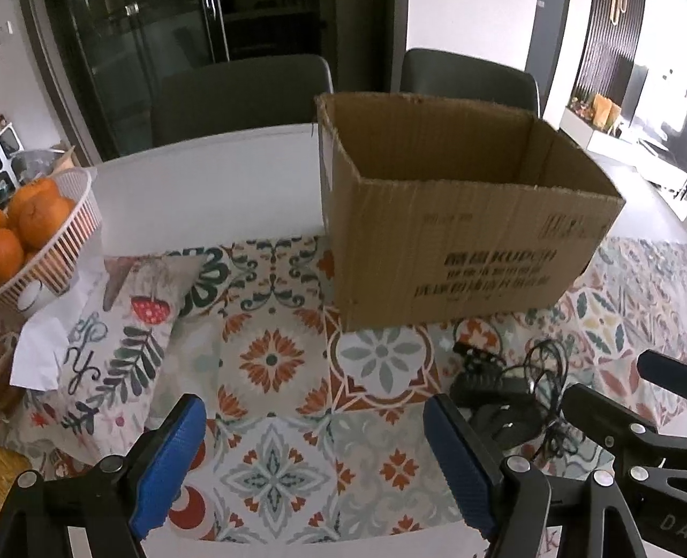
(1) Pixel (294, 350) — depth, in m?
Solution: 0.269 m
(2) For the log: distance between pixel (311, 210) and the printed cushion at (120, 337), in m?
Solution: 0.254 m
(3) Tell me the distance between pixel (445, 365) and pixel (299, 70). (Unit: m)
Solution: 0.549 m
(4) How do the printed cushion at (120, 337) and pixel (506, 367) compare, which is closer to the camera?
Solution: The printed cushion at (120, 337)
